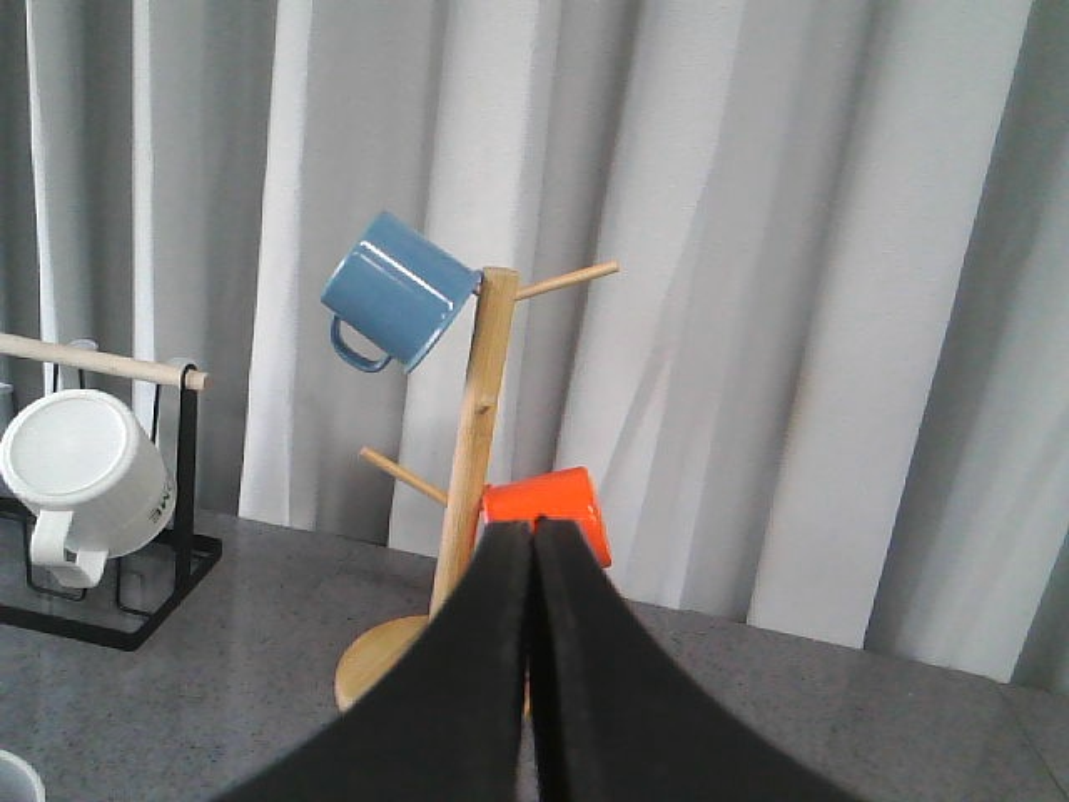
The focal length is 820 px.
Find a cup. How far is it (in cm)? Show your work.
Position in the image: (398, 288)
Endpoints: (337, 267), (440, 335)
Size in pixels = √((440 - 337)² + (335 - 267)²) = 123 px
Actual size ≈ 6.7 cm
Distance from the camera = focal length · actual size / size in pixels = 820 · 6.7 / 123 = 44.7 cm
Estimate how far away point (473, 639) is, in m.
0.081
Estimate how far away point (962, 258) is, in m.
0.571
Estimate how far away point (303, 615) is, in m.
0.610
